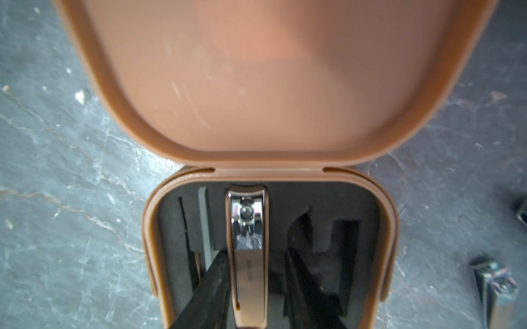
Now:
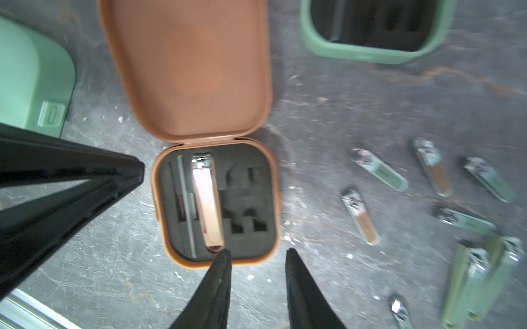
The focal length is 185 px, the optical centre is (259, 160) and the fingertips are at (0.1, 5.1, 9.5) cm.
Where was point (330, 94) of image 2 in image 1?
[516, 86]
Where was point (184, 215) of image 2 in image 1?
[203, 282]
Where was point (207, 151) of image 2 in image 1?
[258, 183]
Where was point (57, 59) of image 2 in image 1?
out of view
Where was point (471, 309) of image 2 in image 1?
out of view
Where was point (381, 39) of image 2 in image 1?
out of view
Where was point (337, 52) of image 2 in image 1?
out of view
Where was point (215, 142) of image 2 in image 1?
[282, 174]
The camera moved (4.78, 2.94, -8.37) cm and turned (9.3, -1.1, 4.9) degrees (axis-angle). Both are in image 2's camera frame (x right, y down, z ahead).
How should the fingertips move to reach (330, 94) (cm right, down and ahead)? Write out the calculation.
Same point in image 1: (516, 86)
Lens distortion: small
With the camera's turn undone = (516, 86) rotated by (-9.3, 1.1, -4.9) degrees = (505, 97)
Shift in x = 505 − 330 = 175 px
Pixels from centre = 505 − 259 = 246 px
Depth = (focal length × move right − pixels from centre × move ahead) / shift = (185 × 4.78 − 246 × (-8.37)) / 175 = (884.3 − (-2059.02)) / 175 = 2943.32 / 175 = 16.8 cm
Right of the camera ≈ 6.4 cm
Down from the camera ≈ -5.6 cm
Offset = (right, down, depth) − fingertips = (6.4, -5.6, 16.8) − (0.1, 5.1, 9.5) = (6.3, -10.7, 7.3) cm
Between the fingers? no
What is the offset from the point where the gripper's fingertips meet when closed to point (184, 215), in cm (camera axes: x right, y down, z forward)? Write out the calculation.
Same point in image 1: (203, 282)
Lens distortion: small
With the camera's turn undone = (203, 282) rotated by (-9.3, 1.1, -4.9) degrees = (213, 335)
Shift in y = 335 − 215 = 120 px
Pixels from centre = 335 − 160 = 175 px
Depth = (focal length × move down − pixels from centre × move ahead) / shift = (185 × 2.94 − 175 × (-8.37)) / 120 = (543.9 − (-1464.75)) / 120 = 2008.65 / 120 = 16.7 cm
Right of the camera ≈ -6.7 cm
Down from the camera ≈ 4.6 cm
Offset = (right, down, depth) − fingertips = (-6.7, 4.6, 16.7) − (0.1, 5.1, 9.5) = (-6.8, -0.5, 7.2) cm
Between the fingers? no
